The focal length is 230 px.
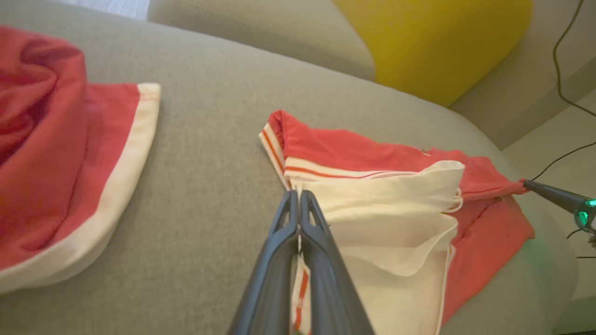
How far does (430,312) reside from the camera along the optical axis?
0.546ft

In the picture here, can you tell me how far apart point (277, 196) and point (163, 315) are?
10.2 cm

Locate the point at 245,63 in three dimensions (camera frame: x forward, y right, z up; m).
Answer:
(0.273, -0.065, 0.137)

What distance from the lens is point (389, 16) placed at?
67.6 cm

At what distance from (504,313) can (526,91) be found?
0.710 m

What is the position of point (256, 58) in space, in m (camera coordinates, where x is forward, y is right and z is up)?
(0.292, -0.055, 0.154)

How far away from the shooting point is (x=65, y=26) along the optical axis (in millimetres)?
192

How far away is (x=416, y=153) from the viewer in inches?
10.67

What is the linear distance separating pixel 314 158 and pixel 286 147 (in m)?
0.025

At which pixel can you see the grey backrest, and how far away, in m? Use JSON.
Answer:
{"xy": [261, 32], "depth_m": 0.464}

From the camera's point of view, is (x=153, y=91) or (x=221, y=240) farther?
(x=153, y=91)

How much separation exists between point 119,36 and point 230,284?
25.4 cm

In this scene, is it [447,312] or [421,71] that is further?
[421,71]

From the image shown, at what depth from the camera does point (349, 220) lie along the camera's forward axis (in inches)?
6.08

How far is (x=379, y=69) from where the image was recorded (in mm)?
705

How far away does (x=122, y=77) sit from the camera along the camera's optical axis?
18.2 cm

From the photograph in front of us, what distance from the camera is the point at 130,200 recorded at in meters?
0.133

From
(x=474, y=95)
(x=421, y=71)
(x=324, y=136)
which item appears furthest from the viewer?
(x=474, y=95)
